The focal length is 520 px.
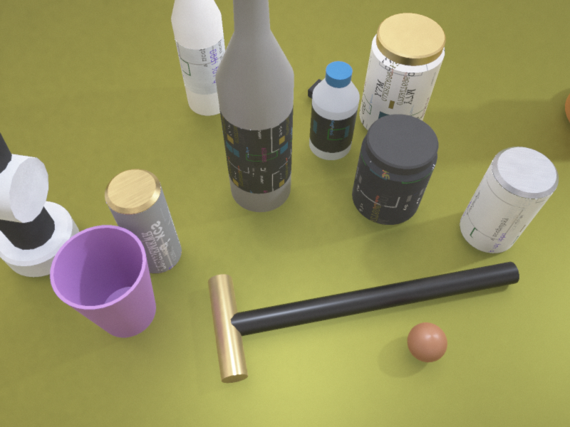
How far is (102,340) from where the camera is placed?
55.3 cm

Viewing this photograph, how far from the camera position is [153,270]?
0.585m

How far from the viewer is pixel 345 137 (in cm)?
65.5

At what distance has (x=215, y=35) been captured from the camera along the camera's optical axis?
2.054 feet

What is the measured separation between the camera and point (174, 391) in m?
0.525

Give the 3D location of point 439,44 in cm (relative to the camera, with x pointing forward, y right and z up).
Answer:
(59.5, 17.6, 19.3)

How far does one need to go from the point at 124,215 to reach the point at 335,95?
0.902ft

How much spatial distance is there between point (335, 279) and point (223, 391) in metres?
0.172

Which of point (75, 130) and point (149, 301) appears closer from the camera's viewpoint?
point (149, 301)

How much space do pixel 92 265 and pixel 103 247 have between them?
2.5cm

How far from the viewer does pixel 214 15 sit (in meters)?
0.611

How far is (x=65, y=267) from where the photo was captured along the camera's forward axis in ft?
1.627

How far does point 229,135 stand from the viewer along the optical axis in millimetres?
540

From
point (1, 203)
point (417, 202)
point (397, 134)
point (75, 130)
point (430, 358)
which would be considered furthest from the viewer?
point (75, 130)

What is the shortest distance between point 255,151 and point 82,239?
0.627 feet

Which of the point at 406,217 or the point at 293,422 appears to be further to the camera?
the point at 406,217

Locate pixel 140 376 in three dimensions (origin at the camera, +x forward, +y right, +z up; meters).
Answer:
(0.533, -0.148, -0.167)
